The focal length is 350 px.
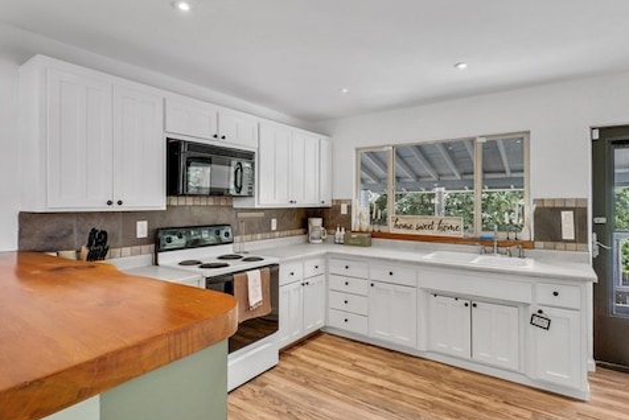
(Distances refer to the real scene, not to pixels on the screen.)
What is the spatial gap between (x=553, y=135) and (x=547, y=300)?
58.4 inches

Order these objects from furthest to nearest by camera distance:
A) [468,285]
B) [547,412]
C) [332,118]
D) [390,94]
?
[332,118], [390,94], [468,285], [547,412]

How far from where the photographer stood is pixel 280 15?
200 cm

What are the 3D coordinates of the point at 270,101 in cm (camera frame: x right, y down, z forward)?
(-46, -113, 366)

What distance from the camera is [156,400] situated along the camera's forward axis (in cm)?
72

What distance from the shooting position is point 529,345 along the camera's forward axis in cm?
271

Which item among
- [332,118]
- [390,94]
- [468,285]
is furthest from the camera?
[332,118]

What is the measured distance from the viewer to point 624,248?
3.02 meters

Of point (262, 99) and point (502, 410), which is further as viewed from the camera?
point (262, 99)

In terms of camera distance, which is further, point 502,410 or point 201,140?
point 201,140

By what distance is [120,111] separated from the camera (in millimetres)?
2343

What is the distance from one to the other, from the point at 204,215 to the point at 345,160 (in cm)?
192

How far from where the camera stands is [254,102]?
3.69 m

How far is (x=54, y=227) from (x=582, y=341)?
3.66 metres

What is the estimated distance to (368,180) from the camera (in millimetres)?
4307

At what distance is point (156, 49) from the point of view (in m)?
2.42

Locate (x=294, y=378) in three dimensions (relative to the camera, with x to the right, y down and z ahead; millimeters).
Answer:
(-166, 1326, 2783)

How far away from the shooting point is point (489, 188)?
352cm

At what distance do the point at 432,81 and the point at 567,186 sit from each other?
4.89 ft

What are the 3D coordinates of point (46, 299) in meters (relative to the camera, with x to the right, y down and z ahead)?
(-0.77, 0.25, 1.00)

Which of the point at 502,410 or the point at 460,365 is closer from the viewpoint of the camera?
the point at 502,410

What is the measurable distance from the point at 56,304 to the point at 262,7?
1726 millimetres

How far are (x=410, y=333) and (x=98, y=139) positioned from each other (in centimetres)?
291
